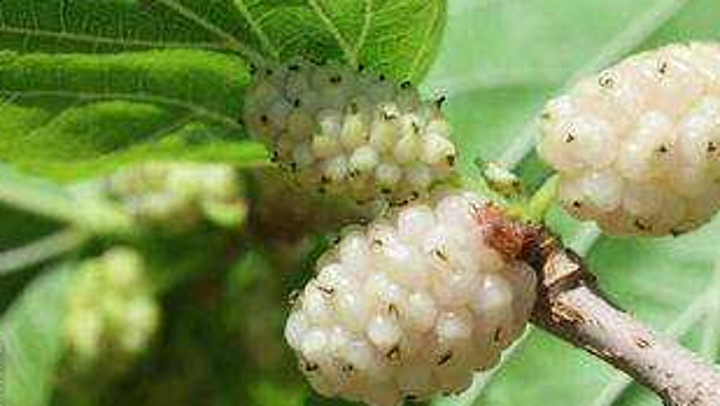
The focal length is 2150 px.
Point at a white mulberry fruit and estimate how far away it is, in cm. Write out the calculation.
Position in the image: (411, 304)
Opposite edges: (301, 365), (509, 255)
Size in the image = sqrt((509 - 301)^2 + (365 - 255)^2) = 235 px
True size ≈ 1.8 cm
Depth = focal length * true size / size in the image = 2150 * 1.8 / 235 = 16.5 cm
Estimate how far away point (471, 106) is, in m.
0.227
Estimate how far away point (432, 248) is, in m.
0.167
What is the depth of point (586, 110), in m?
0.172
